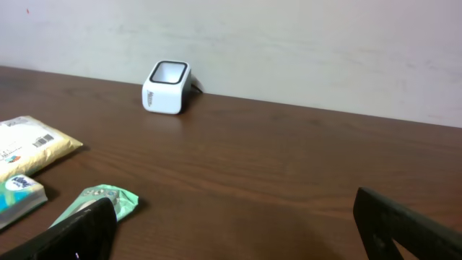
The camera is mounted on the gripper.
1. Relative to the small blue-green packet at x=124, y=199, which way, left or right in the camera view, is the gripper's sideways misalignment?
Right.
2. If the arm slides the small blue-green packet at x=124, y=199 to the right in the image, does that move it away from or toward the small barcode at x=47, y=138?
Away from.
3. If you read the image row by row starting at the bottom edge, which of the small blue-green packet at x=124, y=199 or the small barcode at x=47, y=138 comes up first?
The small blue-green packet.
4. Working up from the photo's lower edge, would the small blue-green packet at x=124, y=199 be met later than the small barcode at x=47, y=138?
No.
